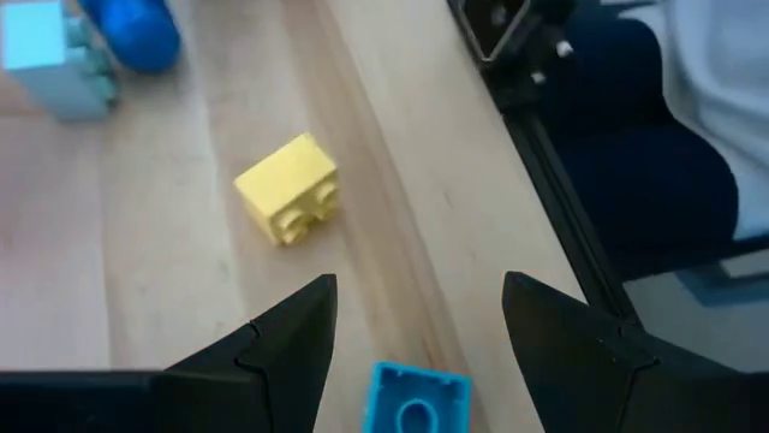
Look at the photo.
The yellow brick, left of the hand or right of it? left
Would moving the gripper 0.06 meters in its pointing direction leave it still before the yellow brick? No.
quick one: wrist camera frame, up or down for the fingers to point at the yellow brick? up
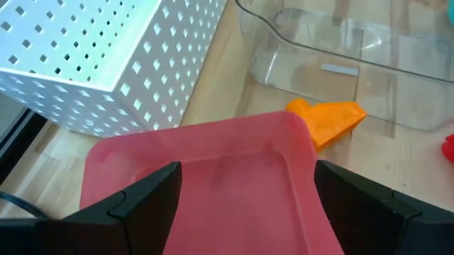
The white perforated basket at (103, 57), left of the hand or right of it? left
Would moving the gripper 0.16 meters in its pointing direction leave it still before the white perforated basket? Yes.
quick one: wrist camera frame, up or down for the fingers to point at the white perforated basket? up
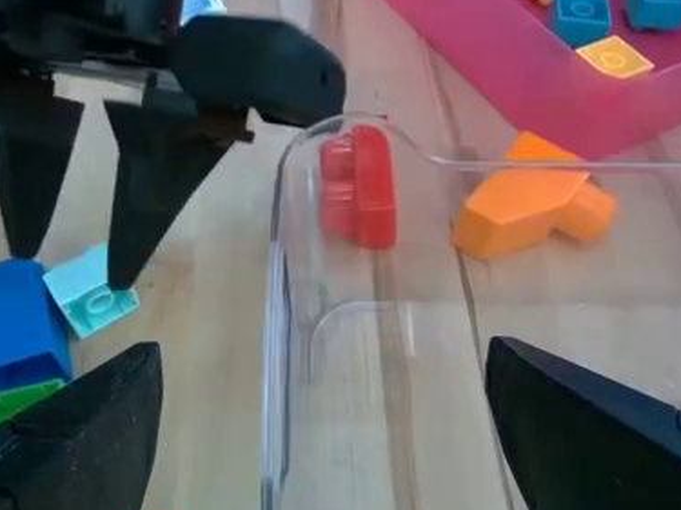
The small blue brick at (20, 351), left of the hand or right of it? left
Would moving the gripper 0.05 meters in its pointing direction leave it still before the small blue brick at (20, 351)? Yes.
